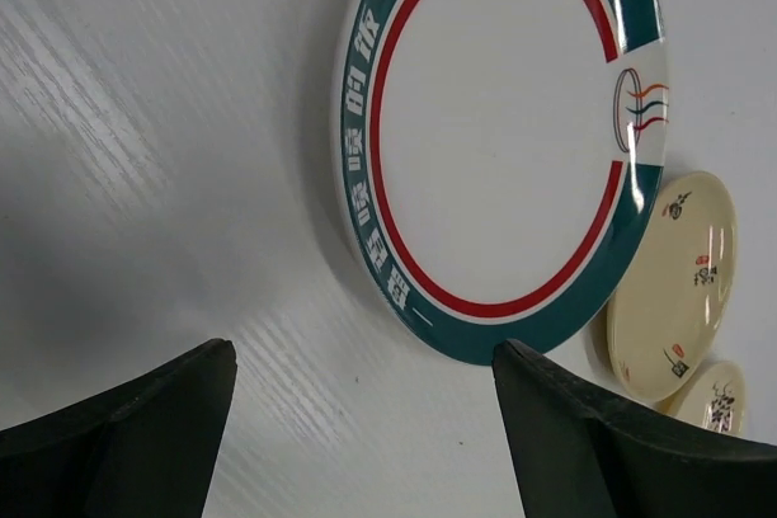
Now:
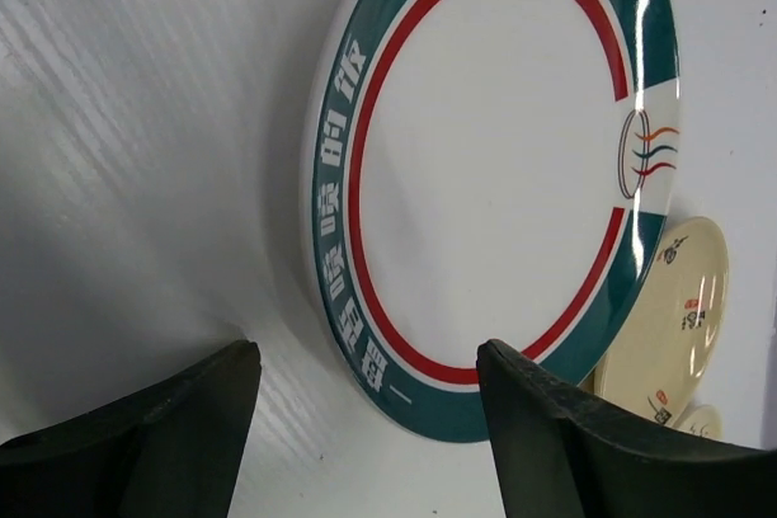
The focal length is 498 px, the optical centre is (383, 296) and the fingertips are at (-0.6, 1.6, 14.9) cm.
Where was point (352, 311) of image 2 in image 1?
[377, 240]
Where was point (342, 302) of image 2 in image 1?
[368, 231]
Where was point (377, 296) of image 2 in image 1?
[398, 230]
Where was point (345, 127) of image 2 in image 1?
[365, 83]
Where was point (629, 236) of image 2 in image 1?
[628, 187]
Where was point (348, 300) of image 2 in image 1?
[373, 230]
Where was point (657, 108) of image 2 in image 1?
[645, 66]
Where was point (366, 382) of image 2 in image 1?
[392, 300]
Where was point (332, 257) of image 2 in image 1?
[358, 190]
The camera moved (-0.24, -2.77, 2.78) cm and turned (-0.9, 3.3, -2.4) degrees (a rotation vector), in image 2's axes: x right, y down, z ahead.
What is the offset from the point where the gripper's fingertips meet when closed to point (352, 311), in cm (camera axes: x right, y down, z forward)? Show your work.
In image 1: (377, 240)
Lens distortion: small
With the camera's turn undone = (377, 240) rotated by (0.9, -3.3, 2.4) degrees = (351, 231)
Parallax in y = 231 - 311 = -80 px
Pixels from centre = 231 - 296 = -65 px
Depth = (focal length * move down - pixels from centre * move ahead) / parallax = (498 * (-2.77) - (-65) * 2.78) / (-80) = (-1379.46 - (-180.7)) / (-80) = -1198.76 / (-80) = 15.0 cm
Right of the camera = (x - centre x) * depth / focal length = (352 - 383) * 15.0 / 498 = -0.9 cm
Down from the camera = (y - centre y) * depth / focal length = (311 - 296) * 15.0 / 498 = 0.5 cm
Offset = (right, down, depth) - fingertips = (-0.9, 0.5, 15.0) - (-0.6, 1.6, 14.9) = (-0.3, -1.1, 0.1) cm
Is that point where the fingertips would close? maybe
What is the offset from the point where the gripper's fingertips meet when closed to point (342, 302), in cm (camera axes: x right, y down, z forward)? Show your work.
In image 1: (368, 231)
Lens distortion: small
With the camera's turn undone = (368, 231) rotated by (0.9, -3.3, 2.4) degrees = (342, 222)
Parallax in y = 222 - 302 = -80 px
Pixels from centre = 222 - 296 = -74 px
Depth = (focal length * move down - pixels from centre * move ahead) / parallax = (498 * (-2.77) - (-74) * 2.78) / (-80) = (-1379.46 - (-205.72)) / (-80) = -1173.74 / (-80) = 14.7 cm
Right of the camera = (x - centre x) * depth / focal length = (342 - 383) * 14.7 / 498 = -1.2 cm
Down from the camera = (y - centre y) * depth / focal length = (302 - 296) * 14.7 / 498 = 0.2 cm
Offset = (right, down, depth) - fingertips = (-1.2, 0.2, 14.7) - (-0.6, 1.6, 14.9) = (-0.6, -1.4, -0.2) cm
Is that point where the fingertips would close? maybe
